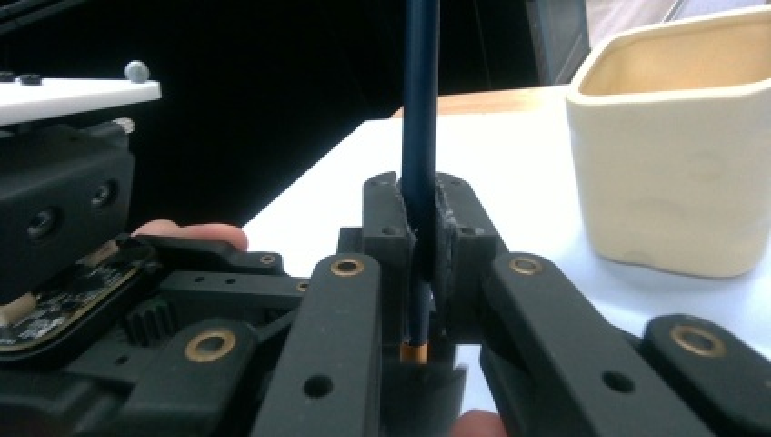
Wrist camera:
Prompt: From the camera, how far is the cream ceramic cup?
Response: 6.5 inches.

